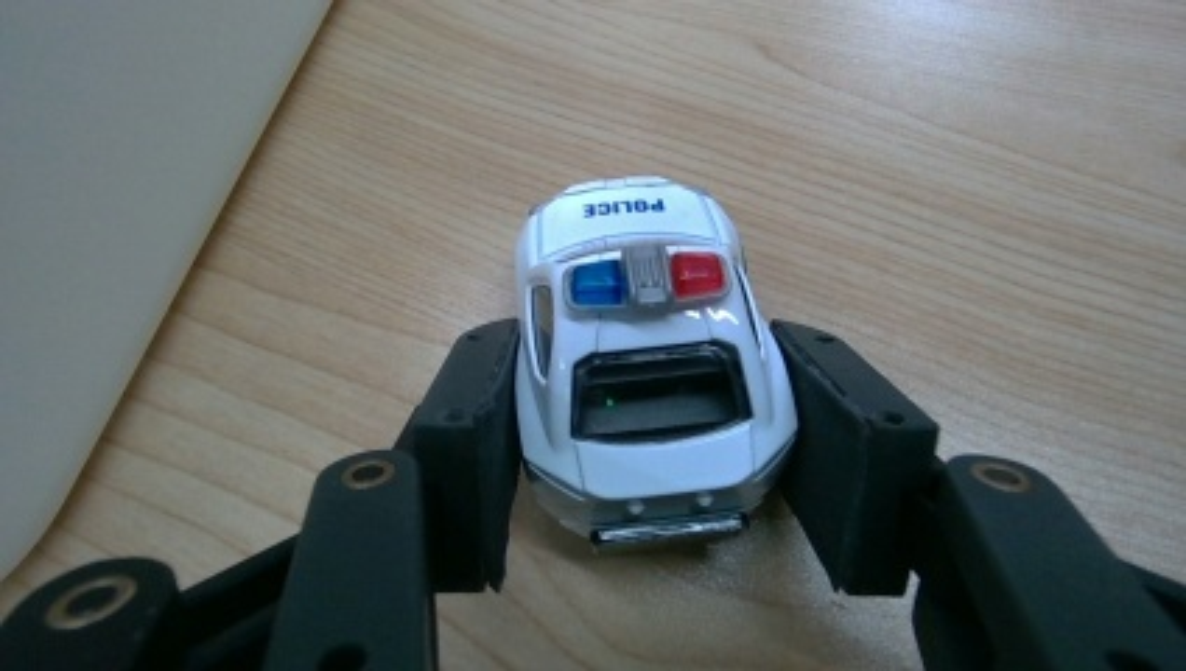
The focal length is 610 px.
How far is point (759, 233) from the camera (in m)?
0.13
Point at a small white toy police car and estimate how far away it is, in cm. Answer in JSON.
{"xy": [653, 384], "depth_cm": 7.7}
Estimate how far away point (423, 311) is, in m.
0.12
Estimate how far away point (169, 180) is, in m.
0.12
